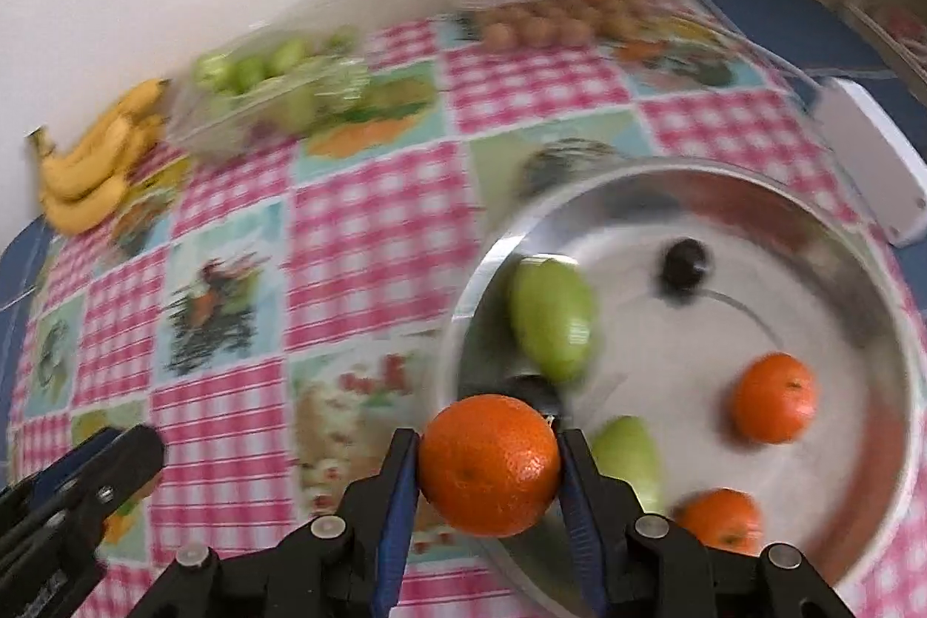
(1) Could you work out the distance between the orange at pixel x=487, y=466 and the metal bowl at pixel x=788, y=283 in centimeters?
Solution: 20 cm
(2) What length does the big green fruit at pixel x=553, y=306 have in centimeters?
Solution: 5 cm
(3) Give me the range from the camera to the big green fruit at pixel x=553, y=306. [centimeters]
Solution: 19 cm
